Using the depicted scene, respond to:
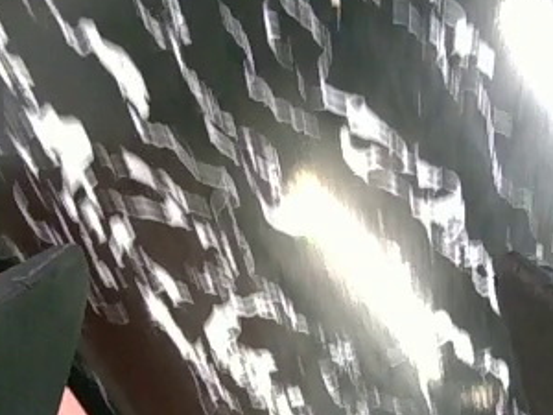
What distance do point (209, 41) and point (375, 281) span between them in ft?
0.518

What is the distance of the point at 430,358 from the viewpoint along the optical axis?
39.8 cm

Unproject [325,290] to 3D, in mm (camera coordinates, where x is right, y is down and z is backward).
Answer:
(27, 45, -400)

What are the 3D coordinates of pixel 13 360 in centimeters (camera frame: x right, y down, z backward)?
(-4.0, 2.4, -11.3)

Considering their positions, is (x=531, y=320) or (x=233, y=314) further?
(x=233, y=314)

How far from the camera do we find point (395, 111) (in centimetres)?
37.4

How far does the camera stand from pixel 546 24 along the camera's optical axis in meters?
0.352

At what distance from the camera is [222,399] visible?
0.424 meters

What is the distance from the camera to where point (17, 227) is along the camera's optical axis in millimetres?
425

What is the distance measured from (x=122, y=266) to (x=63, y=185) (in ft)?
0.188

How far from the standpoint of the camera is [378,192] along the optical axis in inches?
15.14

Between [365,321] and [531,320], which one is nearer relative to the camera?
[531,320]

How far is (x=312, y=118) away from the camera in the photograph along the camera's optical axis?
1.256 ft

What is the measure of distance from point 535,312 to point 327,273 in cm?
27.1

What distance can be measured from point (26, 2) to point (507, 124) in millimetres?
270

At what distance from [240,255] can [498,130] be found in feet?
0.509

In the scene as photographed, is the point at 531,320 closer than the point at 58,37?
Yes

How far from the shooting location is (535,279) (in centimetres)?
12.9

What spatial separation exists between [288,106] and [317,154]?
0.099ft

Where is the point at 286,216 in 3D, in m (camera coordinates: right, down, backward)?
(0.006, 0.005, -0.396)

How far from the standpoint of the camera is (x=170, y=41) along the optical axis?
0.388 meters
